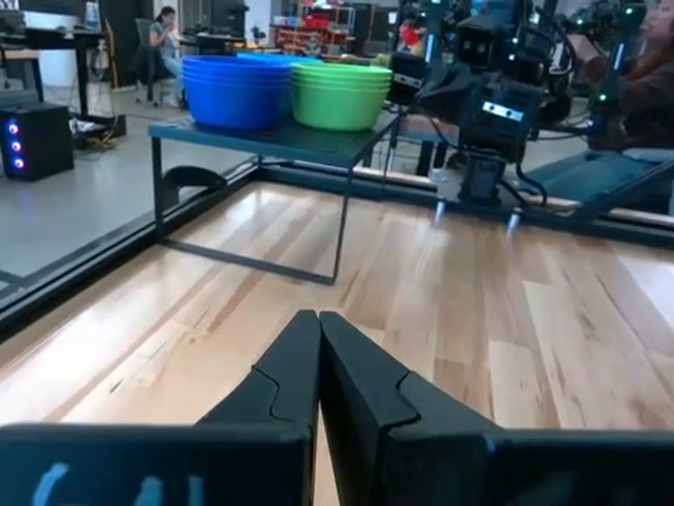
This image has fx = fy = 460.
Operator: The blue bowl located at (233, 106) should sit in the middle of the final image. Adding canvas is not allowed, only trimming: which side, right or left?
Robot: right
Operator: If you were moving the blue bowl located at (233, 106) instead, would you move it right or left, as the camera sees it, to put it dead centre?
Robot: right
